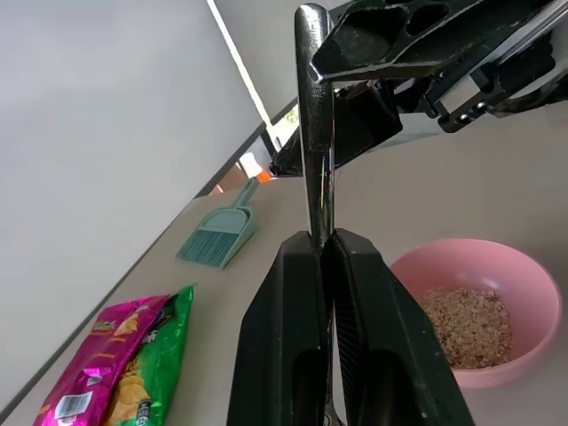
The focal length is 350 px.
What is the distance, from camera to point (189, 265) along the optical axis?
0.600 meters

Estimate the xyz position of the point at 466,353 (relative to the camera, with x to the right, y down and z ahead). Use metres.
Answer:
(0.140, 0.109, 0.269)

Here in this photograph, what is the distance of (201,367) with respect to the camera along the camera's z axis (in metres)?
0.397

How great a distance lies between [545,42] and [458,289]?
9.81 inches

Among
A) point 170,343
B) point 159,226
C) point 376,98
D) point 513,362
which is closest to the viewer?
point 376,98

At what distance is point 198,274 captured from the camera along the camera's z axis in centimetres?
56.3

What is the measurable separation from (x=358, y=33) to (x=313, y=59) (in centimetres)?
1.2

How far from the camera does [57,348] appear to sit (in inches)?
24.93

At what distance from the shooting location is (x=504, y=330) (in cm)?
27.0

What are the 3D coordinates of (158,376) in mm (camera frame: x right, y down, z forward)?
(-135, 175, 372)

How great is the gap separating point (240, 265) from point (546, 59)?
1.537ft

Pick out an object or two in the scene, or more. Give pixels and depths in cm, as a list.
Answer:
- teal dustpan scoop [221, 239]: 59.0 cm
- spoon [312, 124]: 8.8 cm
- pink-and-green snack bag [124, 355]: 40.5 cm

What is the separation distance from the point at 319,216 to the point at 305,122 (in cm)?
2.5

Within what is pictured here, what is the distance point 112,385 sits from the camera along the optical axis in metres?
0.379

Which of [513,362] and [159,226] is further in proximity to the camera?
[159,226]

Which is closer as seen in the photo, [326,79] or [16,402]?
[326,79]

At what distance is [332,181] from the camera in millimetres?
93

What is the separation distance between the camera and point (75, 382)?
0.395 metres
